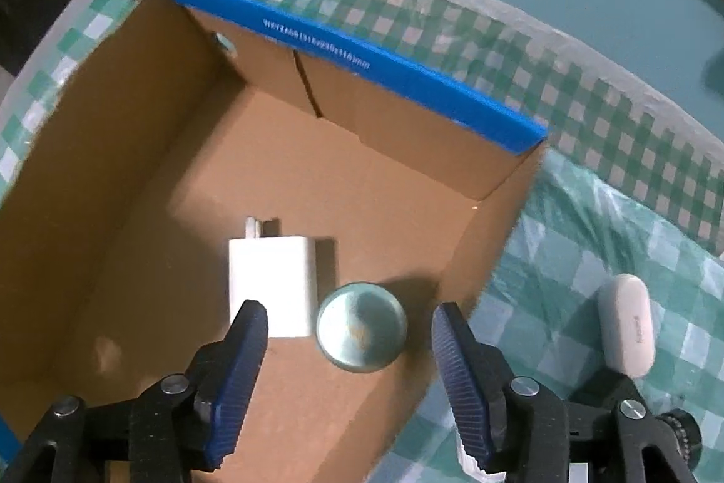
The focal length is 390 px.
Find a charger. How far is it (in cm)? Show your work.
Position in the image: (272, 271)
Edges: (272, 237), (272, 336)
Size in pixels = 336 − 237 = 99 px
True size ≈ 5.8 cm
Depth = focal length × true size / size in pixels = 390 × 5.8 / 99 = 22.8 cm
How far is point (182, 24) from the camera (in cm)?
21.4
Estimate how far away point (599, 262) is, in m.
0.23
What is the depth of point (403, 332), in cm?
17.4
